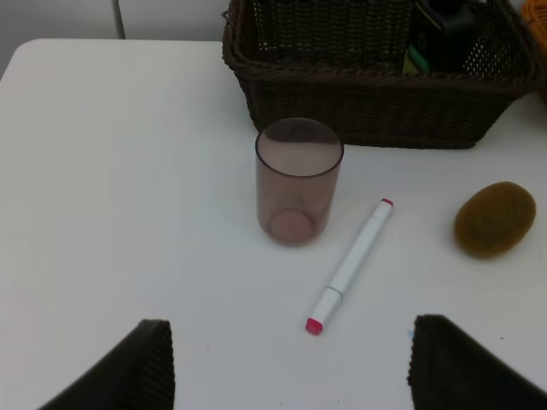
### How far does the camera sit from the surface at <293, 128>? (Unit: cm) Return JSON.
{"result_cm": 42.1}

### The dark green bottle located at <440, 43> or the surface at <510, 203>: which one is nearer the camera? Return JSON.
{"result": "surface at <510, 203>"}

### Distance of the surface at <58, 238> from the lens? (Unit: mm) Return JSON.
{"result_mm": 473}

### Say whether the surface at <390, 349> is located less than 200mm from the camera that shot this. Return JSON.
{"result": false}

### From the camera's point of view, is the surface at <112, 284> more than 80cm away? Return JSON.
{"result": false}

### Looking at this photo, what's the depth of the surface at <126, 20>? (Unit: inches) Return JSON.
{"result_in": 28.5}

